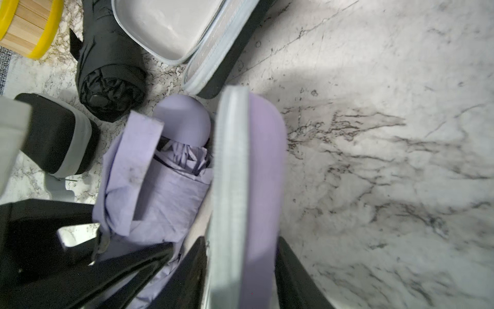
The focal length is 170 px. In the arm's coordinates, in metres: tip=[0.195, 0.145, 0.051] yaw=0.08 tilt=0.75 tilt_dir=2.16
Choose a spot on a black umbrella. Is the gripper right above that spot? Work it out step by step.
Black umbrella: at (110, 77)
Going straight down, the gripper lands at: (241, 248)
Offset right in the image ~ -0.142 m
Offset up in the image ~ 0.127 m
Image right, in the arm's axes = (cos(yaw), sin(yaw)) = (cos(0.08), sin(0.08)) = (0.997, 0.080)
Image up, in the arm's axes = (-sin(yaw), cos(yaw)) = (-0.080, 0.997)
Move = offset right * image right + offset up * image up = -0.142 * (0.997, 0.080) + 0.127 * (-0.080, 0.997) = (-0.152, 0.115) m
Goal = tip + move = (0.195, 0.145) + (-0.152, 0.115) = (0.043, 0.260) m
Distance to move = sqrt((-0.152)**2 + 0.115**2) = 0.191 m
Lined up (within 0.02 m)? 0.191 >= 0.02, so no
